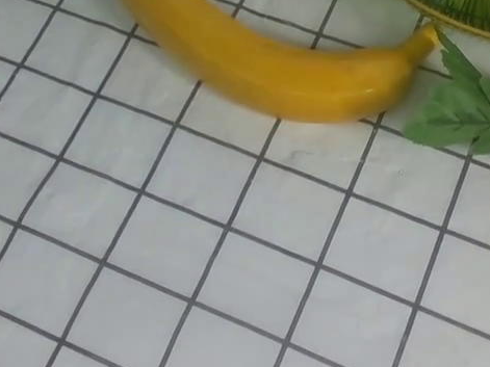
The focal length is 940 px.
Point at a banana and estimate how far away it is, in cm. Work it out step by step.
Position in the image: (308, 85)
Edges: (129, 10), (410, 86)
Size in the image = √((410 − 129)² + (86 − 10)²) = 291 px
True size ≈ 15.6 cm
Depth = focal length × true size / size in the image = 940 × 15.6 / 291 = 50.4 cm
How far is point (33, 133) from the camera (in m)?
0.496
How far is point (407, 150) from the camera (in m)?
0.475
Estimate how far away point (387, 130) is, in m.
0.482
